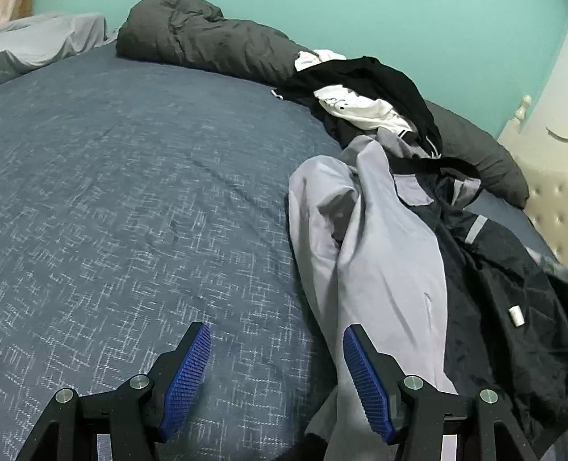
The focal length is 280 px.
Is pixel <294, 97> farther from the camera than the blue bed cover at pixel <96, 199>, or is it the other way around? pixel <294, 97>
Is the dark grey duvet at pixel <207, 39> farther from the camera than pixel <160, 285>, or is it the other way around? the dark grey duvet at pixel <207, 39>
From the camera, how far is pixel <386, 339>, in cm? approx. 13 centimeters
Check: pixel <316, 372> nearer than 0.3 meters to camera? yes
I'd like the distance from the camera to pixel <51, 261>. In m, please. approx. 0.16 meters
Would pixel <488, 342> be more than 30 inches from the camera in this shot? no
